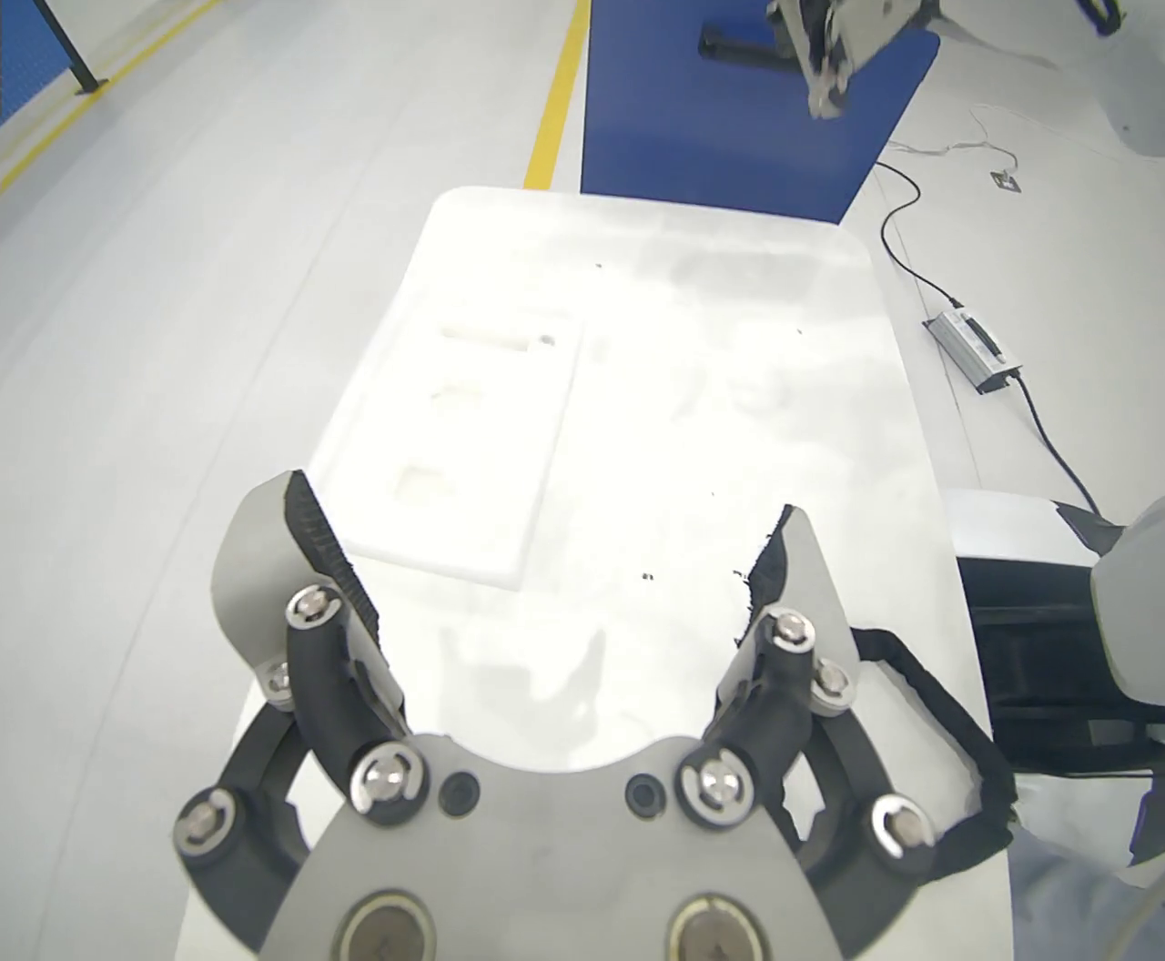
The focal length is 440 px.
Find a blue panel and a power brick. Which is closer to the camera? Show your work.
Blue panel: at (729, 119), depth ≈ 54.7 cm
Power brick: at (974, 348), depth ≈ 121.6 cm
Depths: 54.7 < 121.6
Closer to the camera: blue panel
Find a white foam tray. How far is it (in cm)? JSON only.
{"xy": [455, 510], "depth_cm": 35.7}
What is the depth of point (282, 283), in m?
1.340
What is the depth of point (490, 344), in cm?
44.1
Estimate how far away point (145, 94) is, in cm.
192.0
